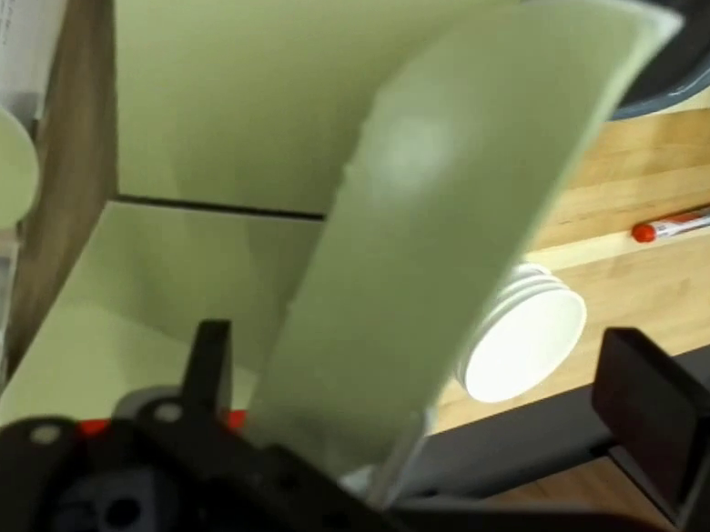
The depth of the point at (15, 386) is 17.6 cm.
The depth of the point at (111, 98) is 14.0 cm.
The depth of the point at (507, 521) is 9.4 cm.
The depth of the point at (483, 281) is 11.5 cm.
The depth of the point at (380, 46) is 14.9 cm.
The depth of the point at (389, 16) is 14.6 cm.
